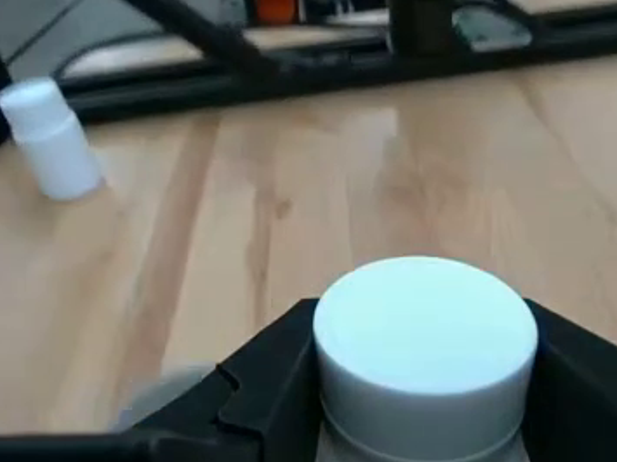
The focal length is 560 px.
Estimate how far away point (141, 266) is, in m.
0.32
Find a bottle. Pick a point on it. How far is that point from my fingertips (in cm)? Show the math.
Where the fingertips would meet: at (411, 320), depth: about 10.9 cm
Bottle: at (47, 132), depth: about 35.2 cm
Forward = object depth - fingertip depth = 35.2 - 10.9 = 24.3 cm
Right of the fingertips: about -20.6 cm
Down from the fingertips: about -7.7 cm
Total distance = sqrt(forward^2 + right^2 + down^2) = sqrt(24.3^2 + (-20.6)^2 + (-7.7)^2) = 32.8 cm
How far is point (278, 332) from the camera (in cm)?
8.8
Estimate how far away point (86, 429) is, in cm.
23.4
